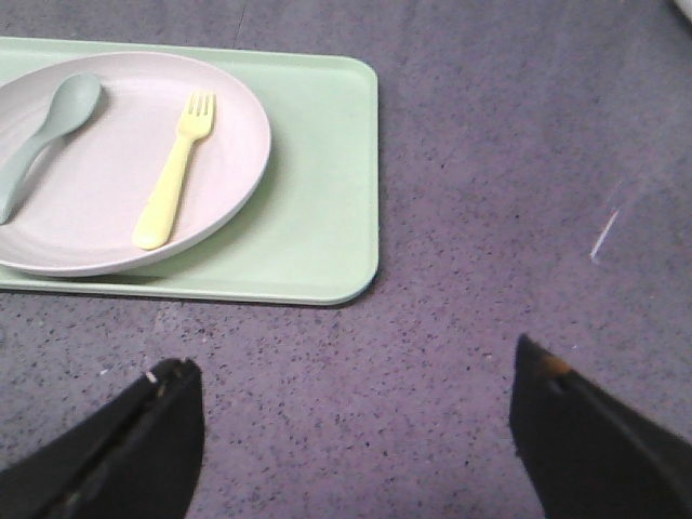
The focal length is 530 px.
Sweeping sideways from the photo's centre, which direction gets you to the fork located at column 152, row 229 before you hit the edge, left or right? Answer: Left
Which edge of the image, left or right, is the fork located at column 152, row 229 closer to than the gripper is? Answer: Left
